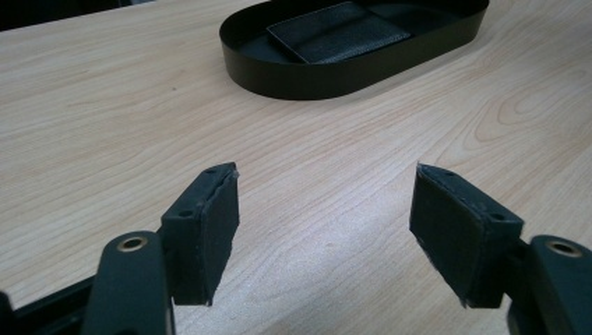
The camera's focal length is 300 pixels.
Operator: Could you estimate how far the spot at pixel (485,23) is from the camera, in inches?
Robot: The spot at pixel (485,23) sits about 13.6 inches away.
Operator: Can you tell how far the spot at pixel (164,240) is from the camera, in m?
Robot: It's roughly 0.070 meters from the lens.
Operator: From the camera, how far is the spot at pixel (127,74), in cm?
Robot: About 28.1 centimeters.
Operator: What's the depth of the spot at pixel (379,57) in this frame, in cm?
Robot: Roughly 24.1 centimeters.
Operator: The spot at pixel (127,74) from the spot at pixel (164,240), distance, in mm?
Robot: Around 267 millimeters.
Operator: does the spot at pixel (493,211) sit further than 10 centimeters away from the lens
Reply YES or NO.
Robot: NO
